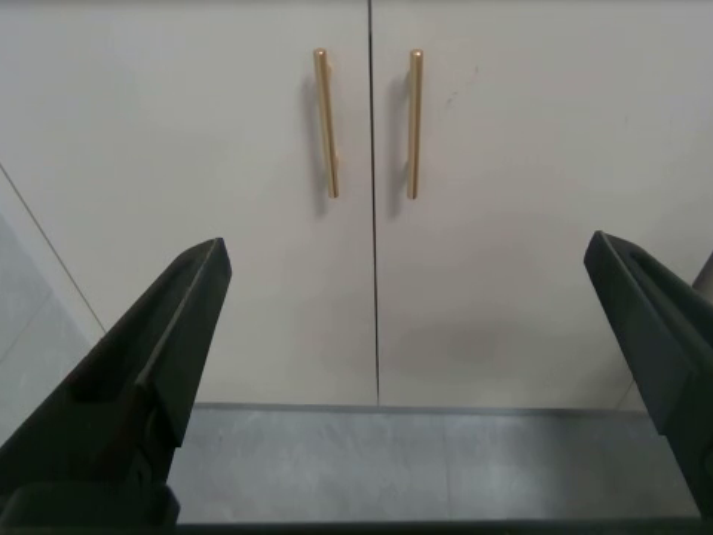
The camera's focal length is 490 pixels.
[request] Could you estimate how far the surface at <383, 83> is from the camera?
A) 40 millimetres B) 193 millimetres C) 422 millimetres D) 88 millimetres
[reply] C
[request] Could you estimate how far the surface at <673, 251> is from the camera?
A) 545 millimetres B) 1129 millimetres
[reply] A
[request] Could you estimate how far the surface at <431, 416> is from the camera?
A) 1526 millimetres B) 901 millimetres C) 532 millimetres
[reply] B
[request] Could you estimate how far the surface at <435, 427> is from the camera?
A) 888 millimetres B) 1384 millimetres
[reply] A
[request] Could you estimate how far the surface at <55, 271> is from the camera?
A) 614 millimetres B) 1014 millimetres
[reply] A
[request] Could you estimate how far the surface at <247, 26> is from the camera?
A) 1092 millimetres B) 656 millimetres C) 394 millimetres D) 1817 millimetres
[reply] C
